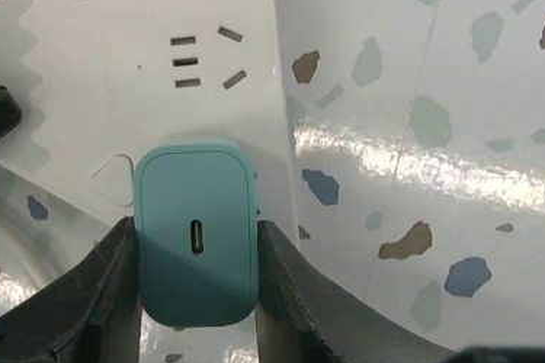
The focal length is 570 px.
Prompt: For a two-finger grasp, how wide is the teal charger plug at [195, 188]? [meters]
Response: approx. 0.026 meters

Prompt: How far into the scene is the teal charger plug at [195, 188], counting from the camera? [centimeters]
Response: approx. 12.7 centimeters

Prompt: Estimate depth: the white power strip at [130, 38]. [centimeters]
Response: approx. 17.1 centimeters

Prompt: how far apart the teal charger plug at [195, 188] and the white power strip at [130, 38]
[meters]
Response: approx. 0.065 meters

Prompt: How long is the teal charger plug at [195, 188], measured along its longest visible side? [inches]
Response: approx. 1.6 inches

